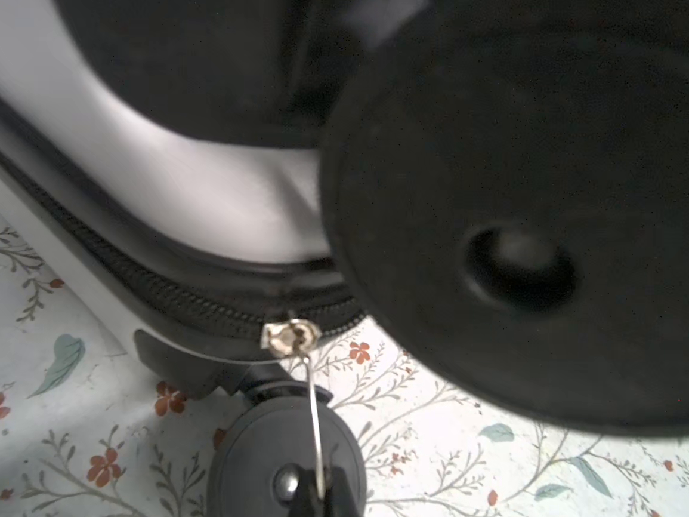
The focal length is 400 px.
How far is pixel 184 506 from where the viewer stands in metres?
0.162

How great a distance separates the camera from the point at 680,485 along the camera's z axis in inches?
11.17

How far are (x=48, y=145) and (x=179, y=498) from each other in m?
0.145

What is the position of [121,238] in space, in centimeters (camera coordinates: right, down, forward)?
(-4.7, -0.4, 8.2)

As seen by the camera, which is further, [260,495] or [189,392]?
[189,392]

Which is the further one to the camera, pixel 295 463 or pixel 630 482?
pixel 630 482

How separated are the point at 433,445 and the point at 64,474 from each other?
17.6cm

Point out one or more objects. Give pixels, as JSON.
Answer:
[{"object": "single silver zip slider", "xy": [289, 334]}]

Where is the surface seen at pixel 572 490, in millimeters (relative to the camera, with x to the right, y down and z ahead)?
(135, 129, 245)

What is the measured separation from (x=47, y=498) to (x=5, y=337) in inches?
2.67

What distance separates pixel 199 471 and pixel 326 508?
118 millimetres

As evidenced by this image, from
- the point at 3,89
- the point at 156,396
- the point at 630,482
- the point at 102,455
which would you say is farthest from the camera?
the point at 630,482

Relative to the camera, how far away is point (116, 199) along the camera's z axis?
7.8cm

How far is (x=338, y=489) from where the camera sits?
3.28 inches

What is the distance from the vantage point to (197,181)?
7.0 centimetres

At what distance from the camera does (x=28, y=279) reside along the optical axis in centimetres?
18.3

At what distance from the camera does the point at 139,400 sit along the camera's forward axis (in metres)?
0.176

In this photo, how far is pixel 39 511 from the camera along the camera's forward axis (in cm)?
14.3
